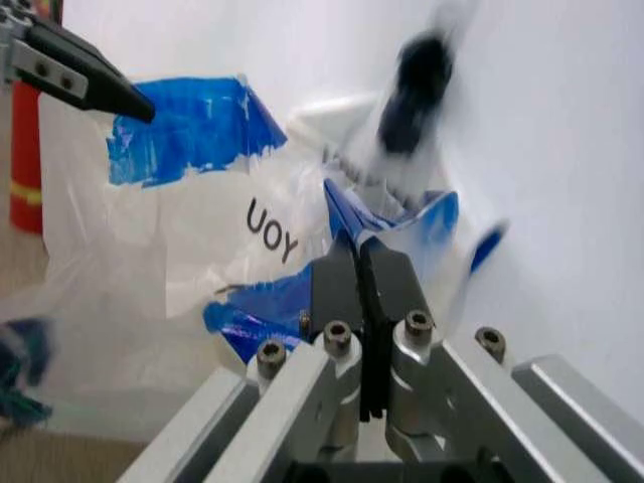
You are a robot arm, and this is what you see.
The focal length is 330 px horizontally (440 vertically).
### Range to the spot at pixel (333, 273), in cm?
11 centimetres

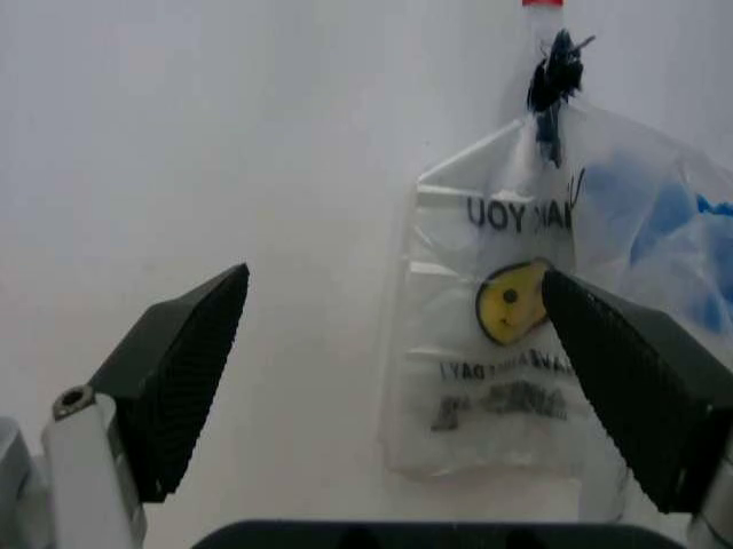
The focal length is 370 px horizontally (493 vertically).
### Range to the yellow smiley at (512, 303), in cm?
46 centimetres

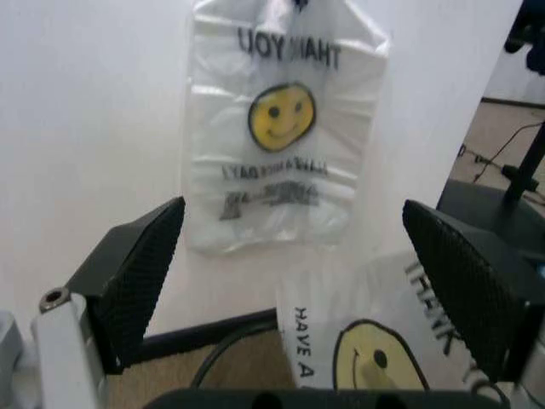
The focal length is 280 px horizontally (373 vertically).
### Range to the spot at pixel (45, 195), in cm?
38 centimetres

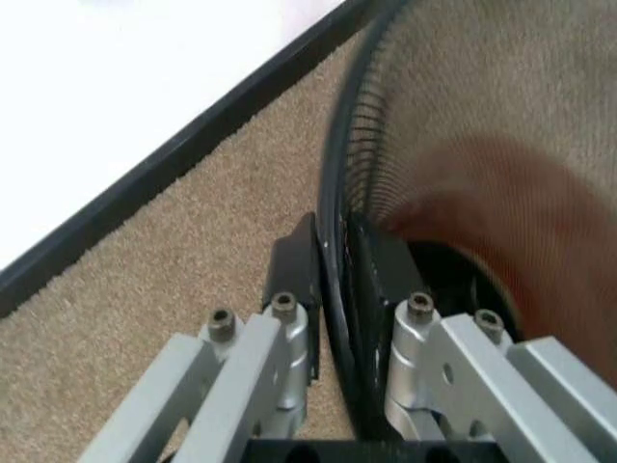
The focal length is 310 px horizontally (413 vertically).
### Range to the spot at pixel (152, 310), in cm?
35 centimetres

